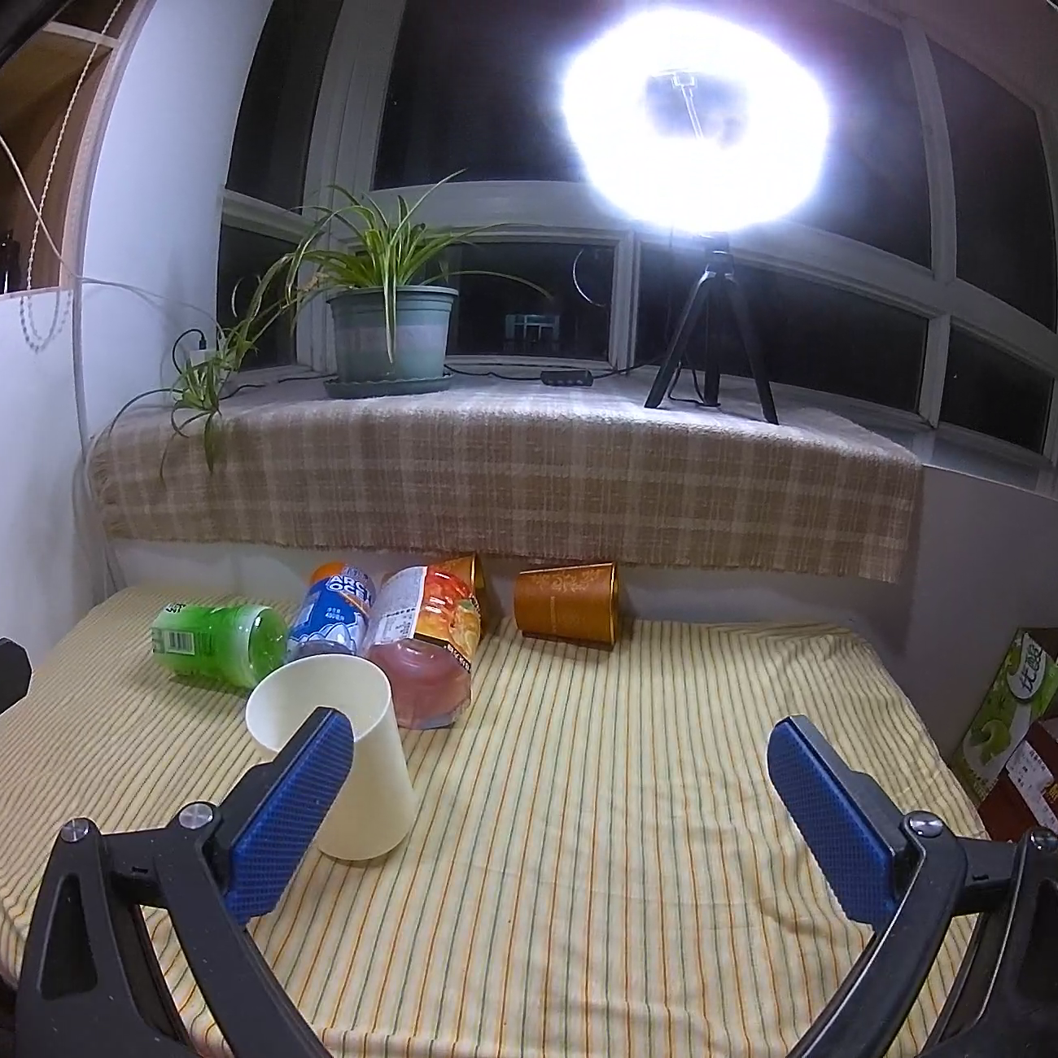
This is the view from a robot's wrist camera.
Question: In a photo editor, should I drag the brown cup @ 573,601 left or right to bring it horizontally closer to the plain white cup @ 373,810?
Answer: Left.

Question: For which would a laser rangefinder at the camera measure a longer light flight time: the brown cup @ 573,601 or the plain white cup @ 373,810?
Answer: The brown cup.

Question: Which of the brown cup @ 573,601 or the plain white cup @ 373,810 survives longer if the picture is cropped downward from its top?
Answer: The plain white cup.

Question: Sweeping your eyes across from the left edge, would the green bottle @ 233,644 be seen before or after the midpoint?
Answer: Before.

